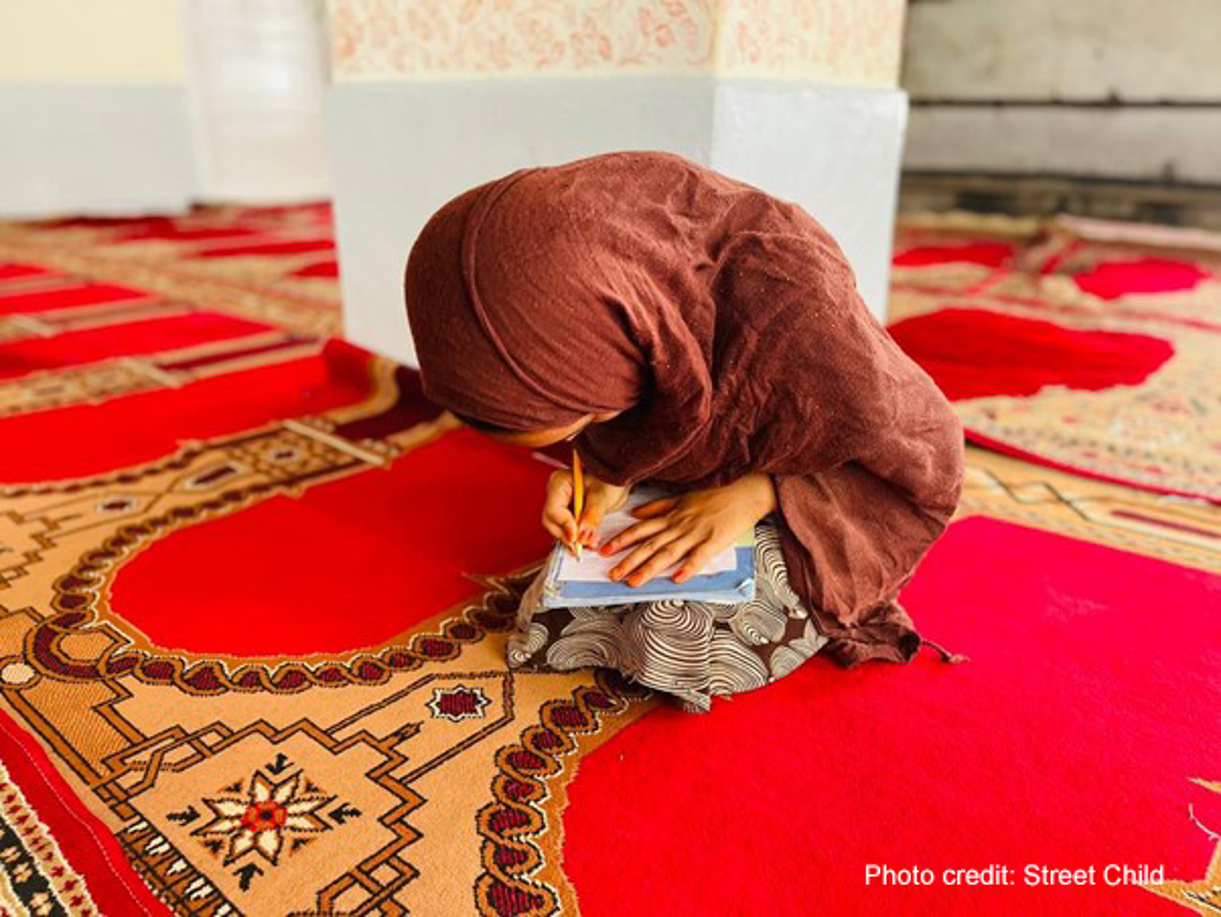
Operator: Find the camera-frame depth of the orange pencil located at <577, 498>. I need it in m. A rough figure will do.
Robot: about 1.48 m
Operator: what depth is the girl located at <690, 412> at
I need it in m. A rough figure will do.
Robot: about 1.31 m
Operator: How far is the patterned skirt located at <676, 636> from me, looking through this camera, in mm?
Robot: about 1415 mm
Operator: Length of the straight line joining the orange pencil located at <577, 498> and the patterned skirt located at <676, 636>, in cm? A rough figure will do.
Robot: about 19 cm
